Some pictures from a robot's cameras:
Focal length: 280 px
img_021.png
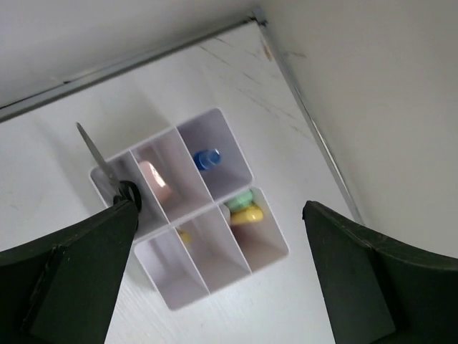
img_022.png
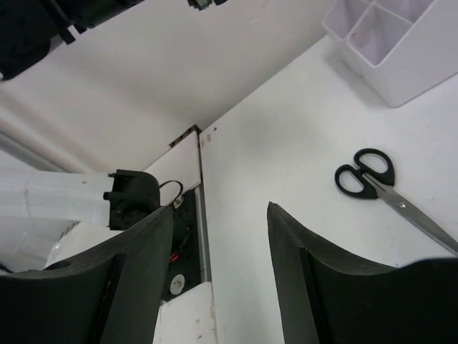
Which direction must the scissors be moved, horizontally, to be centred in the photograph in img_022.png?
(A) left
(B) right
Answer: A
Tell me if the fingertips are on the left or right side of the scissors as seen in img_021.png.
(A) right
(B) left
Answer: A
